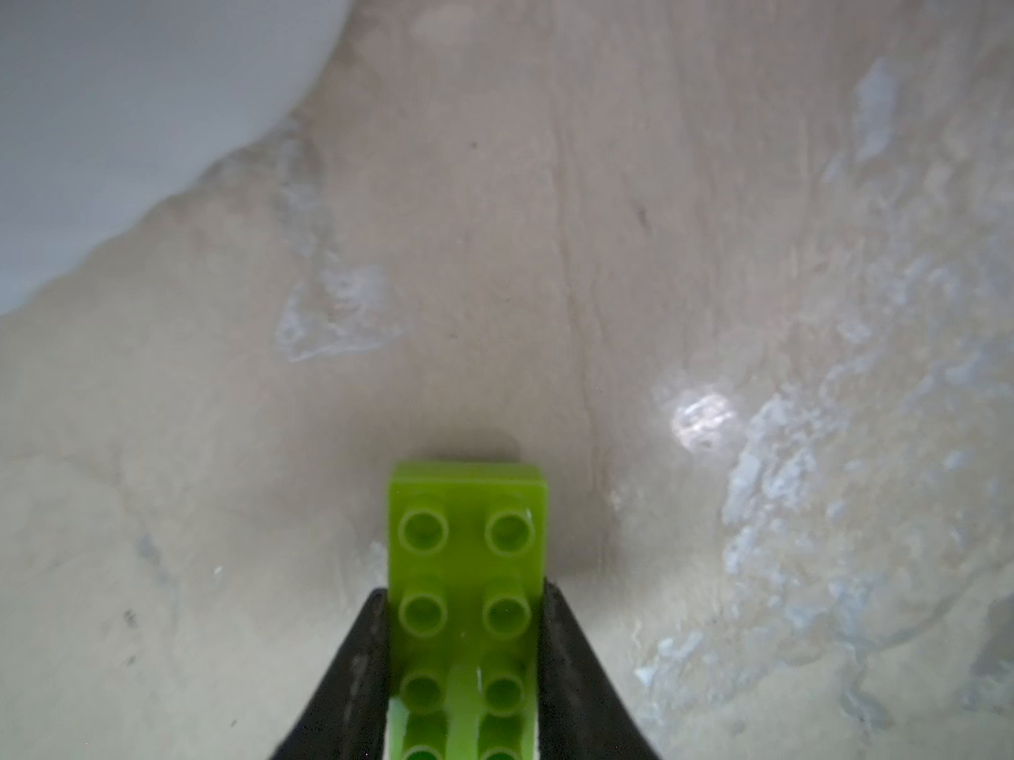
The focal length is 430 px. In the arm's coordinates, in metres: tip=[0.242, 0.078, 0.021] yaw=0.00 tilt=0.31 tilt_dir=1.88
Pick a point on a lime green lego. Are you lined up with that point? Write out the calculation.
Lime green lego: pixel (468, 513)
Spot straight below the gripper: (465, 620)
Gap right in the picture: about 0.001 m
Gap up in the picture: about 0.026 m
Picture right, in the arm's axes = (cos(yaw), sin(yaw)) = (cos(0.00), sin(0.00)) = (1.000, 0.000)
Picture up, in the arm's axes = (-sin(yaw), cos(yaw)) = (0.000, 1.000)
Move = gap right * picture right + gap up * picture up = 0.001 * (1.000, 0.000) + 0.026 * (0.000, 1.000) = (0.001, 0.026) m
Goal = tip + move = (0.242, 0.078) + (0.001, 0.026) = (0.243, 0.104) m
Distance to move = sqrt(0.001^2 + 0.026^2) = 0.026 m
Lined up (within 0.02 m)? 0.026 >= 0.02, so no
